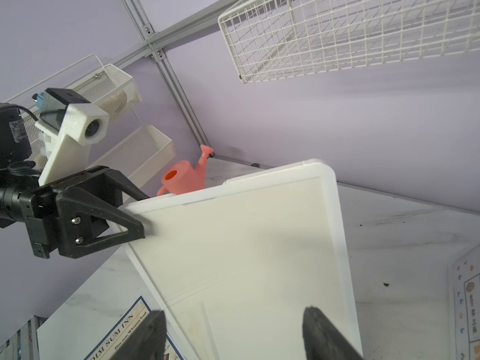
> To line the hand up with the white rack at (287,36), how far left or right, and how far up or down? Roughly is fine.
0.09 meters to the right, then 0.14 meters up
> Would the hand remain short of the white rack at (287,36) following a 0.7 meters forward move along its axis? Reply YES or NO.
NO
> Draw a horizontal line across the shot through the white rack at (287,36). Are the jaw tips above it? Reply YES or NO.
NO
